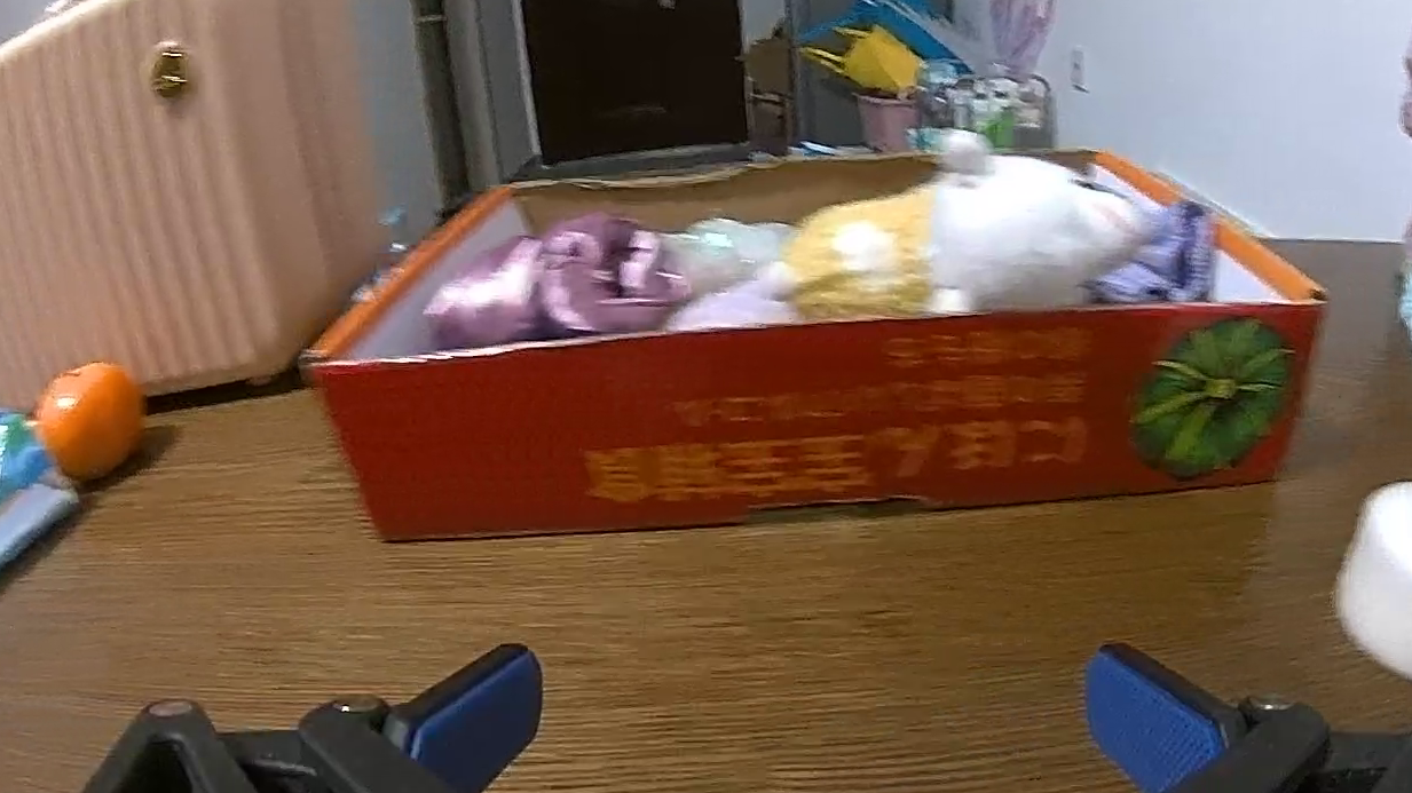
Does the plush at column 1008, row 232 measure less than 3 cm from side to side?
Nope.
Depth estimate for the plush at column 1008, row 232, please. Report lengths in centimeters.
Approx. 21.8 cm.
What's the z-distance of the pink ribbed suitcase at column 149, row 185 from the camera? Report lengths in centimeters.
Approx. 31.6 cm.
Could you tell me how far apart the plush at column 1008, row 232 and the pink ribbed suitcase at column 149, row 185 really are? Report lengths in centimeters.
Approx. 40.1 cm.
